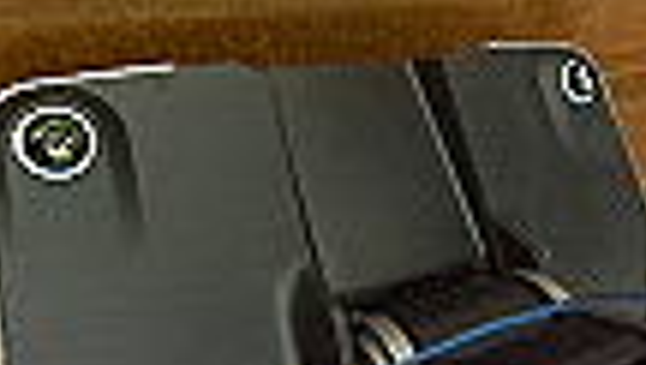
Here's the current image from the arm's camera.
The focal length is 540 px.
Relative to the camera, is the surface at x=278, y=110 farther off than the surface at x=331, y=32? Reply YES or NO.

NO.

Find out if the surface at x=128, y=128 is farther than 20 cm from the camera
Reply YES or NO.

YES.

What distance separates the surface at x=128, y=128 from the surface at x=355, y=320? No need to be exact.

24 cm.

distance camera the surface at x=325, y=344
No need to be exact.

43 cm.

Could you work out the distance between the surface at x=325, y=344 and the surface at x=278, y=110? No need to be exact.

23 cm.

